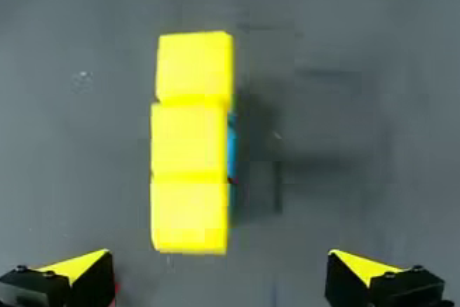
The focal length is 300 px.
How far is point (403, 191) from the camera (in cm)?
19.7
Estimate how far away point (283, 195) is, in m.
0.203
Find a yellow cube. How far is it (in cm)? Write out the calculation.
Pixel: (195, 62)
Opposite edges: (158, 67), (234, 71)
Apparent span = √((234 − 158)² + (71 − 67)²) = 76 px
True span ≈ 3.2 cm
Depth = focal length × true span / apparent span = 300 × 3.2 / 76 = 12.6 cm
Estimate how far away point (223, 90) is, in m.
0.119
